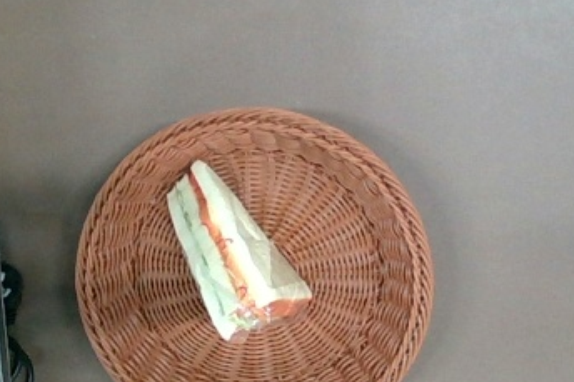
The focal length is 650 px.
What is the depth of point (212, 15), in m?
0.538
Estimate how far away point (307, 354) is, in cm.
58.5
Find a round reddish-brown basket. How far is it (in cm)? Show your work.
Location: (359, 346)
Edge pixels: (75, 278), (433, 278)
Size in the image = 433 - 75 = 358 px
Physical size ~ 29.1 cm
Depth = focal length * physical size / size in the image = 650 * 29.1 / 358 = 52.8 cm
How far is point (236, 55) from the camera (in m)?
0.544
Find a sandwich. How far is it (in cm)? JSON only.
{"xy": [231, 254], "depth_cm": 47.6}
